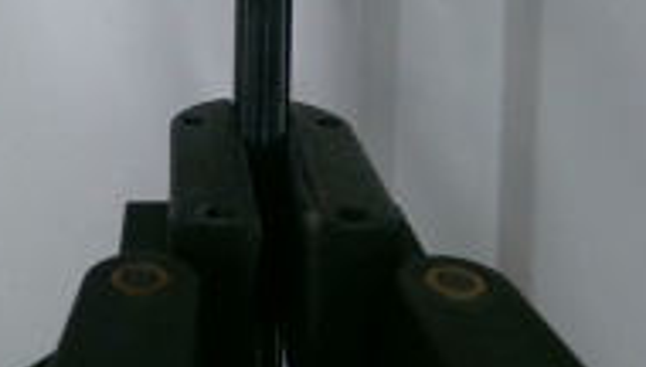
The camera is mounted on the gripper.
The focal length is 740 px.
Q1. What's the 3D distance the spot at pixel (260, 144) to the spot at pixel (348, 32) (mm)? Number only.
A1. 88

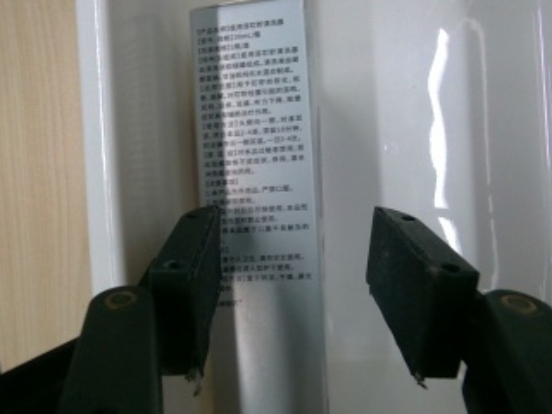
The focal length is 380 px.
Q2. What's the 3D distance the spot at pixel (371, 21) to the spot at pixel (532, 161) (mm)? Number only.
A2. 109

